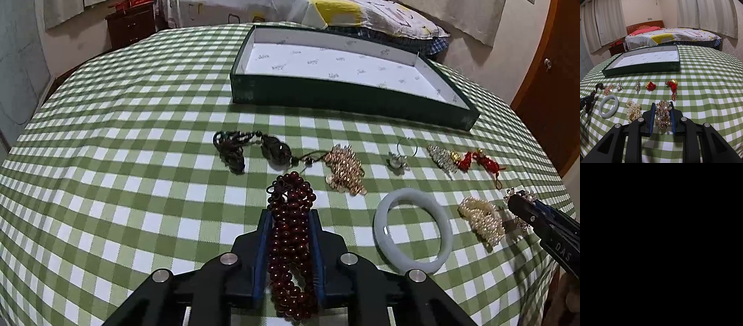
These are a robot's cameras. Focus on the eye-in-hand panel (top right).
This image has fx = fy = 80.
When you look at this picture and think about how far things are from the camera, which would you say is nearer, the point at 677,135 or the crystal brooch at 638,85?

the point at 677,135

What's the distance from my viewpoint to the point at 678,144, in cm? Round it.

around 8 cm

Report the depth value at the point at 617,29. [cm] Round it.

around 166 cm

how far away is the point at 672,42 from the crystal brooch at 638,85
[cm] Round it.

around 62 cm

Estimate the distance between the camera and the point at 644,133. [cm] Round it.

around 6 cm

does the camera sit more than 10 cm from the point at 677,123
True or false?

false

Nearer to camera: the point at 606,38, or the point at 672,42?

the point at 672,42

